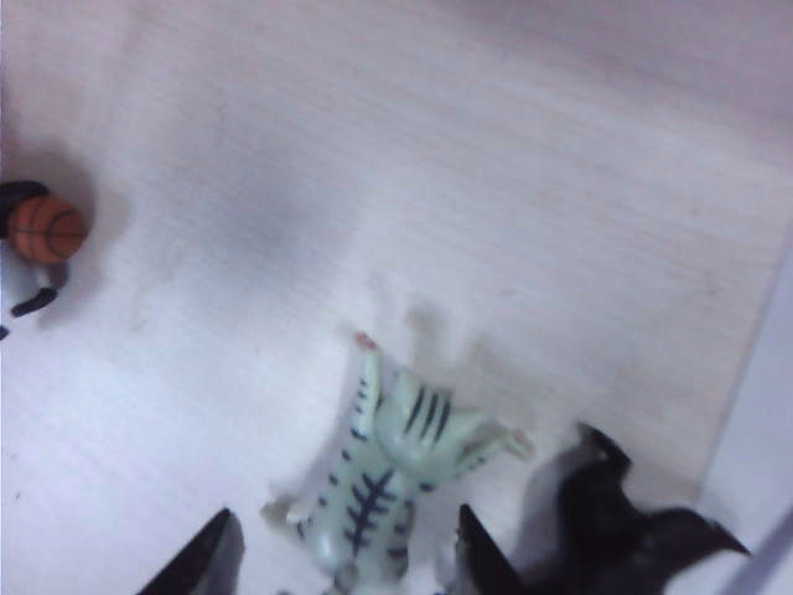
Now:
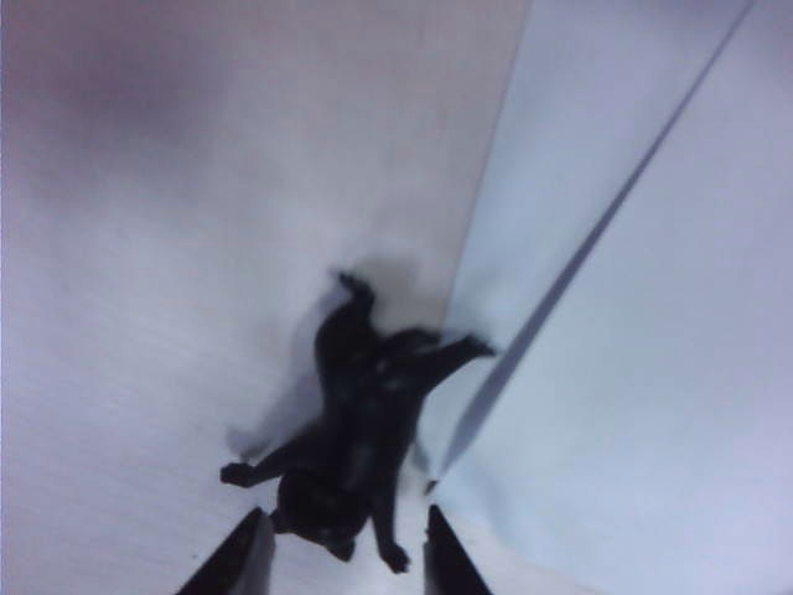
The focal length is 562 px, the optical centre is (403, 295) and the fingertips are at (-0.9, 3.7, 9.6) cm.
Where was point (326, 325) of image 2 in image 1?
[572, 479]
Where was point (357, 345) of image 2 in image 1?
[601, 505]
